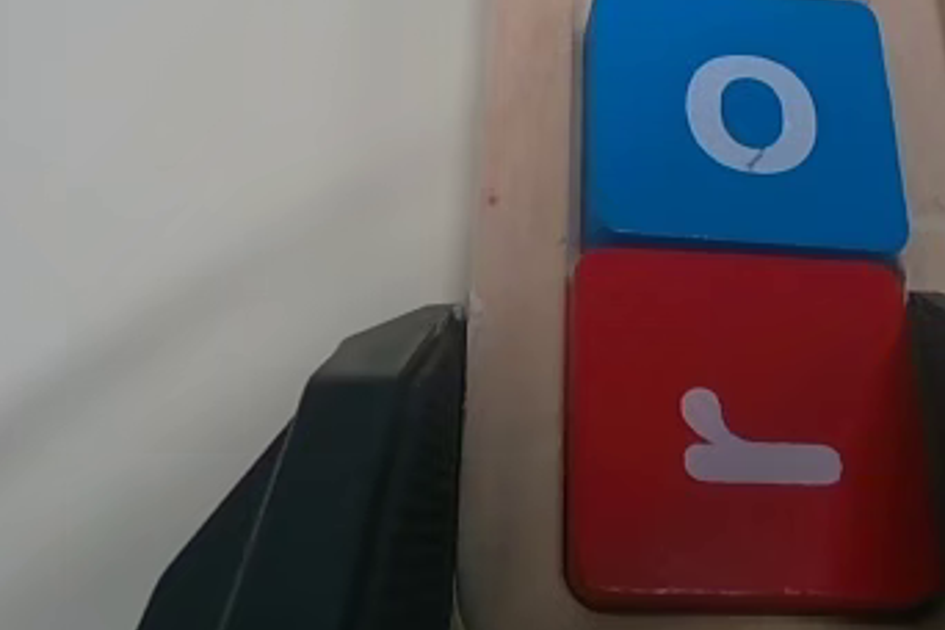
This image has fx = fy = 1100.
How far off is the blue block from whoever took this picture? (in centimetres)
Answer:
11.4
check: width of the red square tile < 5.3 cm?
Answer:
Yep.
Give me the depth of the red square tile. (in centimetres)
Answer:
9.4
